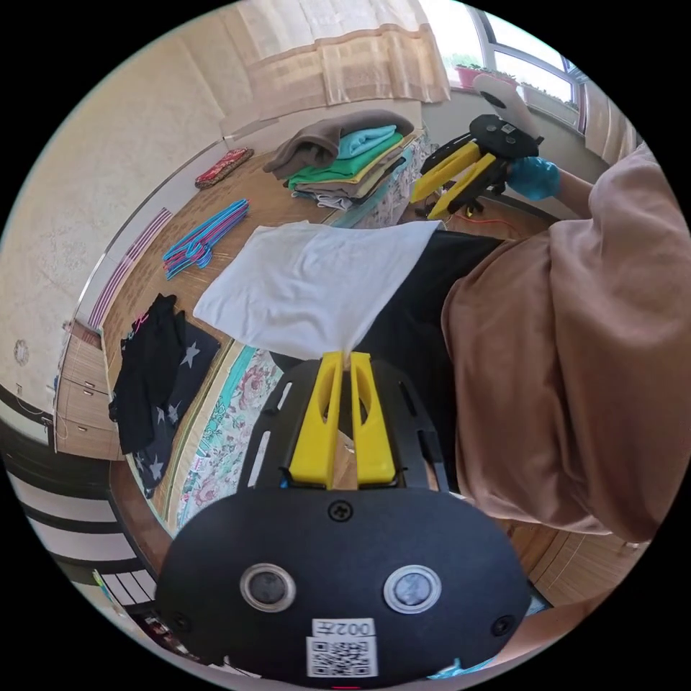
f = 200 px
distance from camera to the point at (210, 371)	0.451 m.
depth difference (the point at (230, 399) farther than the point at (435, 335))	0.161 m.
lens-to-point at (414, 470) distance	0.060 m.
range to the point at (198, 435)	0.402 m.
spatial distance the point at (210, 371) to the point at (198, 435)	0.168 m.
d_depth(the point at (197, 418), the point at (307, 453))	0.347 m.
